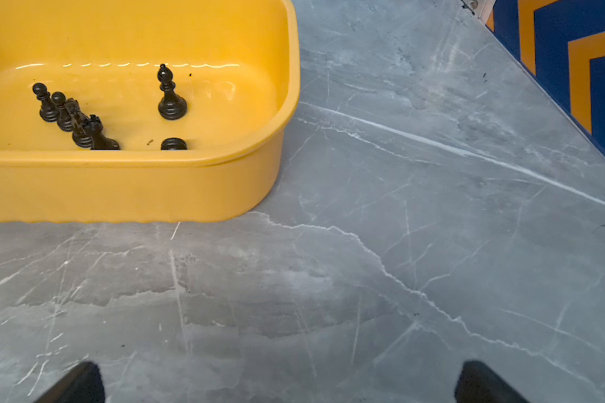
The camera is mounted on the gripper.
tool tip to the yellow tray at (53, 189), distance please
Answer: About 0.134 m
